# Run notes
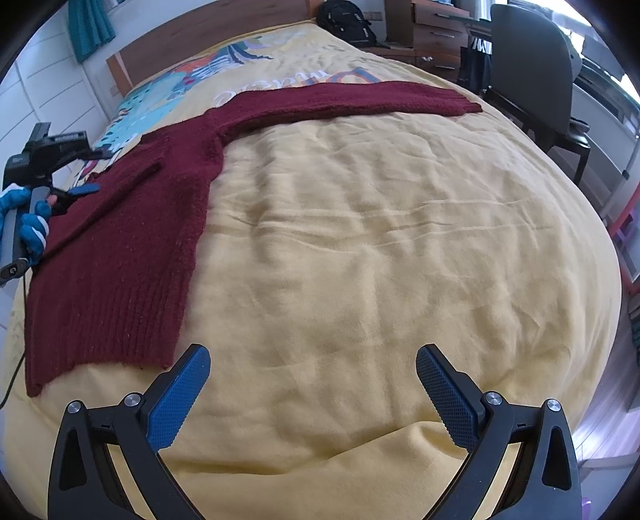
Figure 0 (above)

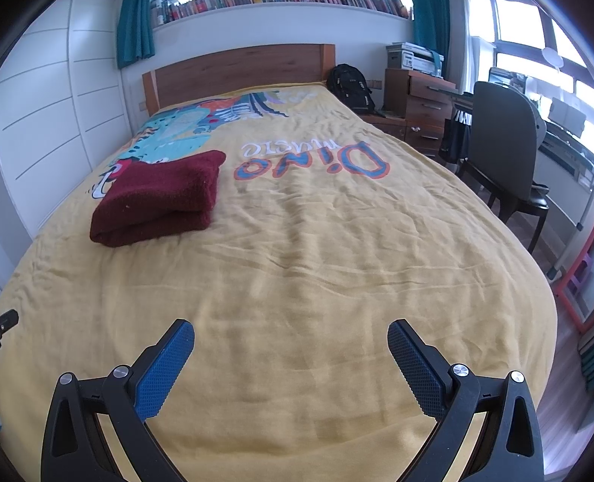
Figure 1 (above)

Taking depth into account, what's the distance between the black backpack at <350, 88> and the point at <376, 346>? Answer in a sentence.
The segment joining the black backpack at <350, 88> and the point at <376, 346> has a length of 1.74 metres.

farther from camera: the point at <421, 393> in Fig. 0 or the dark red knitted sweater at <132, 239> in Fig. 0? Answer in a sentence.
Comparing how far the point at <421, 393> in Fig. 0 and the dark red knitted sweater at <132, 239> in Fig. 0 are from the camera, the farther is the dark red knitted sweater at <132, 239> in Fig. 0.

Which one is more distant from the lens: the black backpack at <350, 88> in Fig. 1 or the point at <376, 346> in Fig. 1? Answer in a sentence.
For the black backpack at <350, 88> in Fig. 1 versus the point at <376, 346> in Fig. 1, the deeper object is the black backpack at <350, 88> in Fig. 1.

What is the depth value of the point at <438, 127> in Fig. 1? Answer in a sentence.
The camera depth at the point at <438, 127> in Fig. 1 is 1.41 metres.

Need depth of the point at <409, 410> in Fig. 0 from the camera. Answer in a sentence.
The point at <409, 410> in Fig. 0 sits 0.13 metres from the camera.

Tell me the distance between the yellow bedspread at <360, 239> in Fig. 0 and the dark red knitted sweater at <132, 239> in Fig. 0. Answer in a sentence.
The estimated distance from the dark red knitted sweater at <132, 239> in Fig. 0 to the yellow bedspread at <360, 239> in Fig. 0 is 0.25 metres.

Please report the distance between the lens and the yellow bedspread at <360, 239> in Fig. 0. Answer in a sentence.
The photo places the yellow bedspread at <360, 239> in Fig. 0 at a depth of 0.19 metres.

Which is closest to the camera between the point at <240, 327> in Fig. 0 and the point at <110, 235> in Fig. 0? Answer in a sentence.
Between the point at <240, 327> in Fig. 0 and the point at <110, 235> in Fig. 0, the one that comes first in depth is the point at <240, 327> in Fig. 0.

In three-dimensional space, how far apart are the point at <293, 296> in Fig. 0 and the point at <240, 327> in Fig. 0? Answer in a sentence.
The 3D distance between the point at <293, 296> in Fig. 0 and the point at <240, 327> in Fig. 0 comes to 0.04 metres.

